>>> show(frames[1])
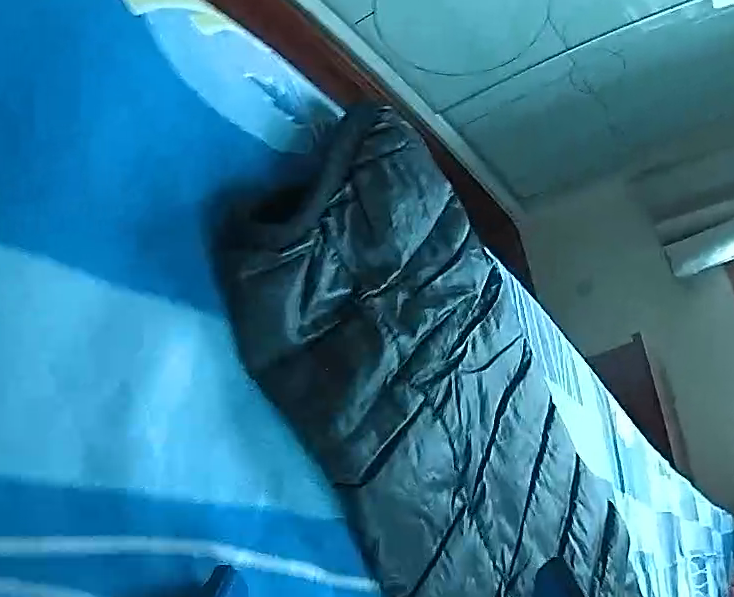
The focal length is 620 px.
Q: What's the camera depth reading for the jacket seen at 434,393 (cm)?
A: From the viewpoint of this photo, the jacket seen at 434,393 is 18.4 cm away.
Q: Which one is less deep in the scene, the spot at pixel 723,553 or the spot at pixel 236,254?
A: Of the spot at pixel 723,553 and the spot at pixel 236,254, the one in front from the camera's view is the spot at pixel 236,254.
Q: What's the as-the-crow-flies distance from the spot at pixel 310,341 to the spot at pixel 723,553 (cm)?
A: The estimated distance from the spot at pixel 723,553 to the spot at pixel 310,341 is 137.1 cm.
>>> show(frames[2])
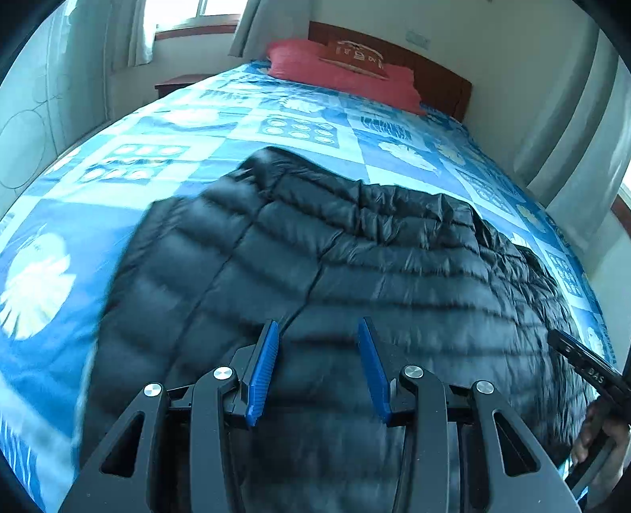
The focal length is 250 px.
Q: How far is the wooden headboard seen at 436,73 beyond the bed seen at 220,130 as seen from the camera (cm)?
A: Behind the bed seen at 220,130, at a greater camera distance, sits the wooden headboard seen at 436,73, by 71.6 cm.
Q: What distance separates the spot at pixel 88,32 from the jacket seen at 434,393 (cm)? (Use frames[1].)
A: Measured point to point, the spot at pixel 88,32 and the jacket seen at 434,393 are 14.5 cm apart.
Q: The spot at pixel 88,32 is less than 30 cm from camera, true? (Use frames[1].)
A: Yes
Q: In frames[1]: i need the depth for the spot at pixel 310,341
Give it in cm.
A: Along the camera's viewing axis, the spot at pixel 310,341 is 15.1 cm out.
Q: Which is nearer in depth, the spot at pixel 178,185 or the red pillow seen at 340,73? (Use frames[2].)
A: Of the two, the spot at pixel 178,185 and the red pillow seen at 340,73, the one nearest the camera is the spot at pixel 178,185.
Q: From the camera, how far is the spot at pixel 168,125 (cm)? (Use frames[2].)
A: The spot at pixel 168,125 sits 36.3 cm from the camera.
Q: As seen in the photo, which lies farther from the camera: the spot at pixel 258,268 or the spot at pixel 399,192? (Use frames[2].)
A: Of the spot at pixel 258,268 and the spot at pixel 399,192, the camera is farther from the spot at pixel 399,192.
